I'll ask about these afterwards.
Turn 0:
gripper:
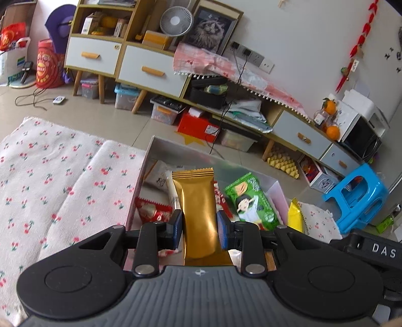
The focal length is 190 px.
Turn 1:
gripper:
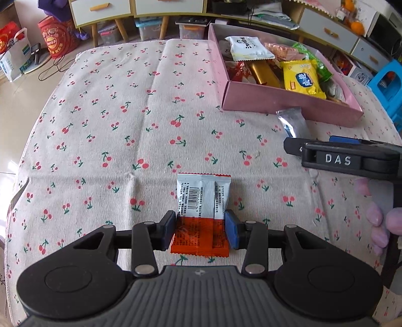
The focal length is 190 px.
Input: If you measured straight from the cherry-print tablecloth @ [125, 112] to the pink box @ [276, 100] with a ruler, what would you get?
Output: 18.6 cm
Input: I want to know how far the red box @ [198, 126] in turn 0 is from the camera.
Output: 101.1 cm
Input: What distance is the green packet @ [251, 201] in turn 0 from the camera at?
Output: 26.1 cm
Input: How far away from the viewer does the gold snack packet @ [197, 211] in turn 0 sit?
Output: 14.8 cm
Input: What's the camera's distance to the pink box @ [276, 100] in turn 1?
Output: 20.3 cm
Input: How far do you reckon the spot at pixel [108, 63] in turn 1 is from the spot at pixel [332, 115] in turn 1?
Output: 37.9 cm
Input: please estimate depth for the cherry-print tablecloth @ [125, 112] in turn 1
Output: 21.2 cm
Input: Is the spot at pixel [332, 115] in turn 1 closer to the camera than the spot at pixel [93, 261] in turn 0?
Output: no
